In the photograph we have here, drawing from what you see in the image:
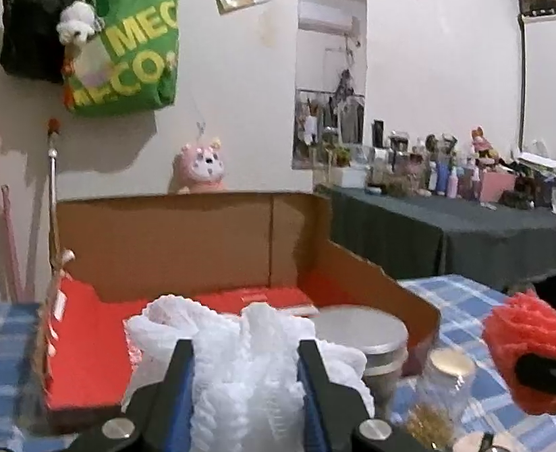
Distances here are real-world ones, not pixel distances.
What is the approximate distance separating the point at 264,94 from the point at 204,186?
39.7cm

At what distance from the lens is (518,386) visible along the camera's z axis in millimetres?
186

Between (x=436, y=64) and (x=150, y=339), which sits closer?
(x=150, y=339)

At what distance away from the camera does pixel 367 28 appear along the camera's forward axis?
4.877 feet

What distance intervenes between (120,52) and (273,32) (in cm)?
58.2

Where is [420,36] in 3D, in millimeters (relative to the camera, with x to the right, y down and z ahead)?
(623, -820, 1583)

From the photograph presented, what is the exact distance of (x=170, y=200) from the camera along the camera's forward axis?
0.51 m

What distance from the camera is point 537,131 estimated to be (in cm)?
180.5

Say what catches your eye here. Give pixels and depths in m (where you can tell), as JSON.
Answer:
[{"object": "open red cardboard box", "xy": [177, 245], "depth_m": 0.524}, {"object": "white mesh bath pouf", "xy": [245, 387]}]

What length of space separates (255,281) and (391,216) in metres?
0.64

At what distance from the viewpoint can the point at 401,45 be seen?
1.56m

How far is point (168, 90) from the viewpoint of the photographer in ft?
3.68

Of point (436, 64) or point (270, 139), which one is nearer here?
point (270, 139)

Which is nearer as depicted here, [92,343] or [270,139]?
[92,343]

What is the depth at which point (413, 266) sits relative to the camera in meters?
1.02

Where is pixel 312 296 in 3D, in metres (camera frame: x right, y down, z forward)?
(0.049, 0.097, 0.567)

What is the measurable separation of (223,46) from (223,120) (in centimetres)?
26.0

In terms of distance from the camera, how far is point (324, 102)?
4.887 ft
